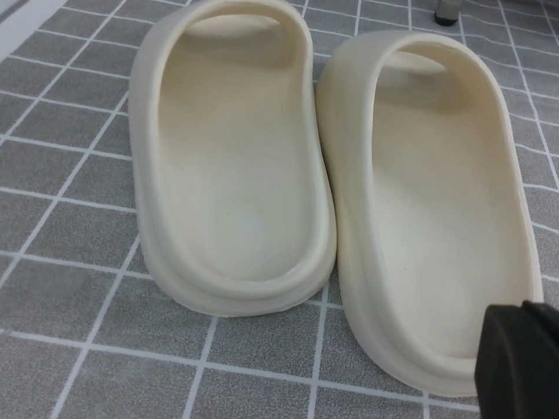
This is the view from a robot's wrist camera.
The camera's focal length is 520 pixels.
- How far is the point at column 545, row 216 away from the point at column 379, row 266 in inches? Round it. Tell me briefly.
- Somewhere around 6 inches.
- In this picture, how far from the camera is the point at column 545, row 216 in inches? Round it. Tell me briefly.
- Close to 12 inches.
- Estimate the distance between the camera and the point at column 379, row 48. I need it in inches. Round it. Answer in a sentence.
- It's roughly 11 inches from the lens.
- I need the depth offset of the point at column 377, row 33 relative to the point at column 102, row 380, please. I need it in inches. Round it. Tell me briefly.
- 3 inches more distance.
